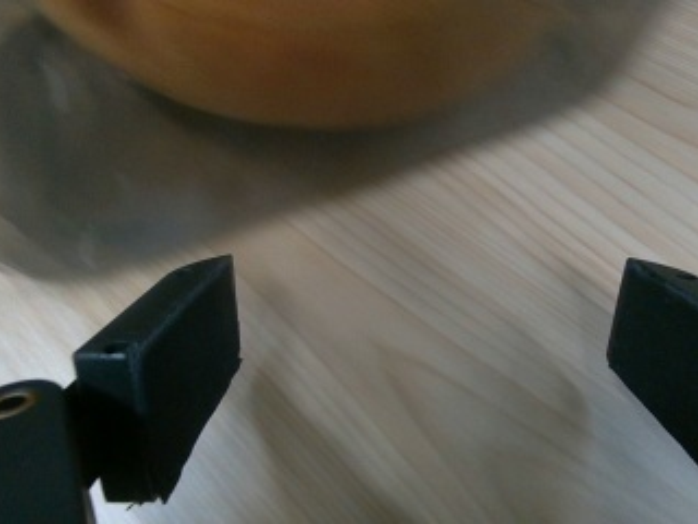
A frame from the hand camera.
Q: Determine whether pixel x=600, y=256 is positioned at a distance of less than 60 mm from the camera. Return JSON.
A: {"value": false}
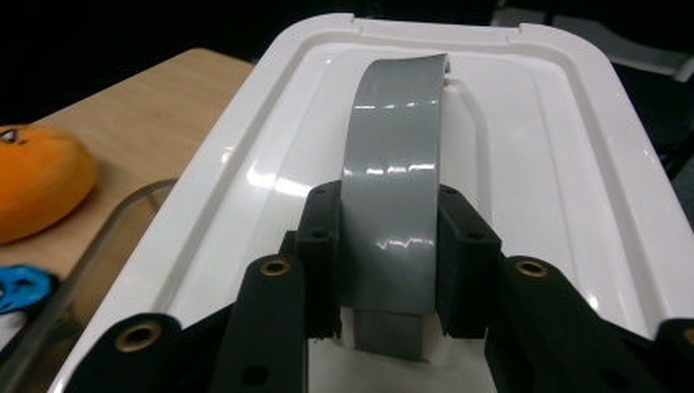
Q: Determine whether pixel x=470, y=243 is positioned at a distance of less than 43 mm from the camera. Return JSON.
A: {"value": false}
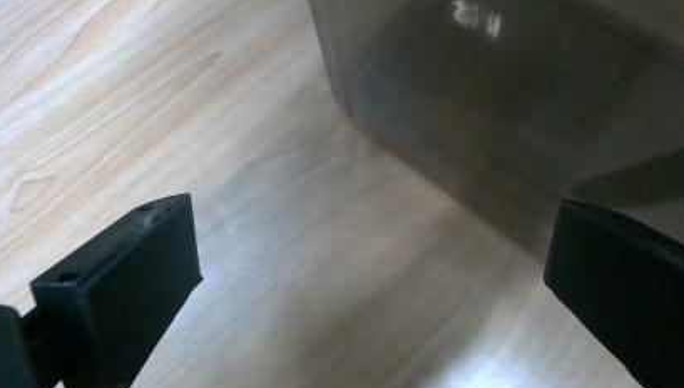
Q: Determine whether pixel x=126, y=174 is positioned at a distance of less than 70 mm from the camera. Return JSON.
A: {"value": false}
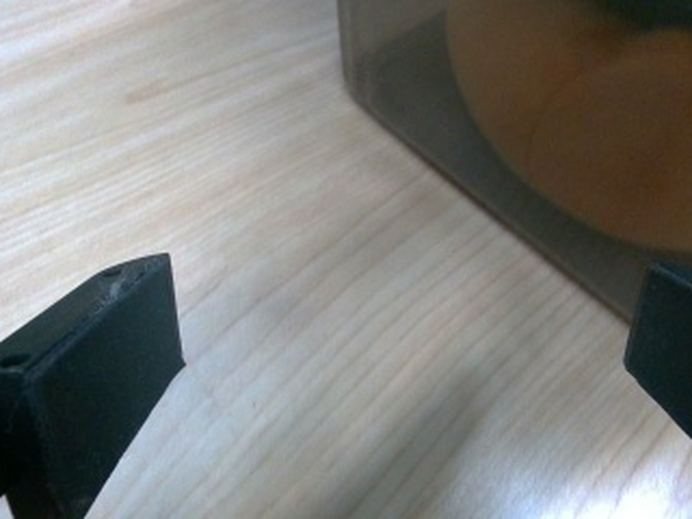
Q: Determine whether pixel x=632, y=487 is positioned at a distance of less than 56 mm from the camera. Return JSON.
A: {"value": false}
